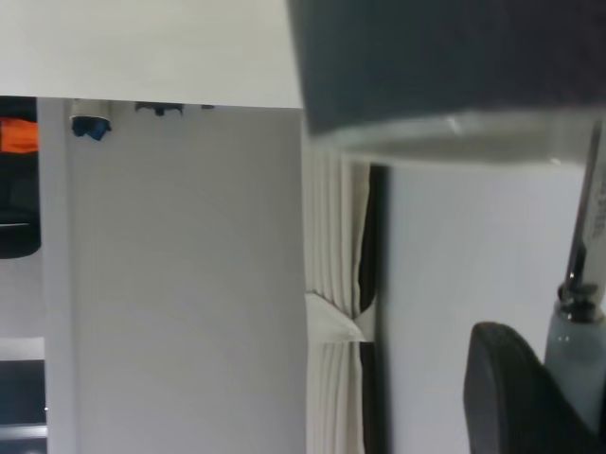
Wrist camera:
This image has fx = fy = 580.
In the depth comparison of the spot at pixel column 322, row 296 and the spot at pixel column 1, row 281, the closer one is the spot at pixel column 322, row 296.
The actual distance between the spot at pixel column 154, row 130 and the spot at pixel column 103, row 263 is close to 1.1 feet.
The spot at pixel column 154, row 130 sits 4.6 feet from the camera.
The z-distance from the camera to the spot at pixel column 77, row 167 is 4.5 feet.
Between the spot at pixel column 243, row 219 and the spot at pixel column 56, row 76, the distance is 3.0 feet.
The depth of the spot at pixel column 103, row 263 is 4.6 feet.
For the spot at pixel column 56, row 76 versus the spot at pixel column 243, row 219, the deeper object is the spot at pixel column 243, row 219.
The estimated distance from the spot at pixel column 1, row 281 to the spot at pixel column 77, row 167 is 9.4 feet.
